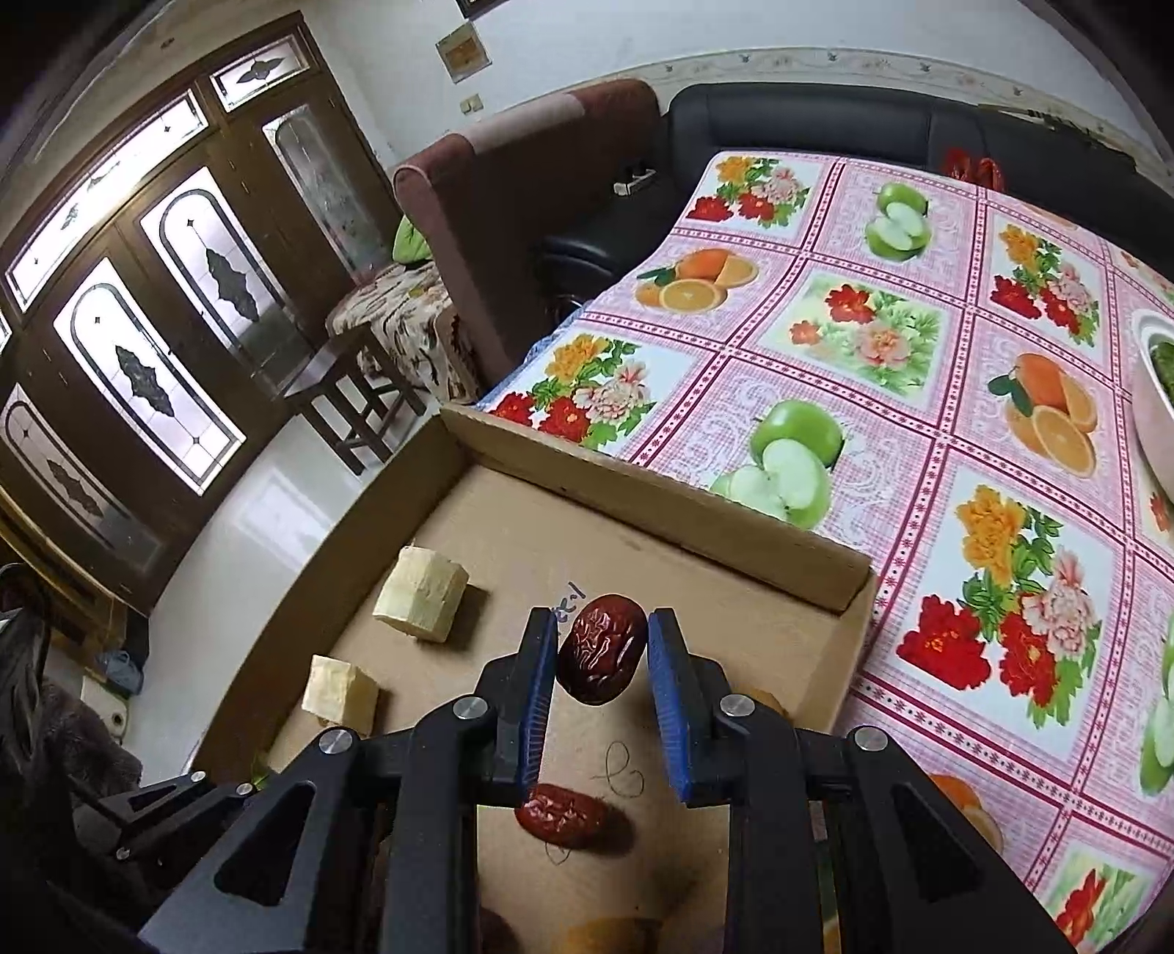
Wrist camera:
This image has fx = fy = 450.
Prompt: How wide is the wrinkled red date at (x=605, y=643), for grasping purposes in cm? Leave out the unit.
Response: 2.0

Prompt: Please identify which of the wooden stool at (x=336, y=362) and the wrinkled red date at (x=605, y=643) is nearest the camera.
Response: wrinkled red date

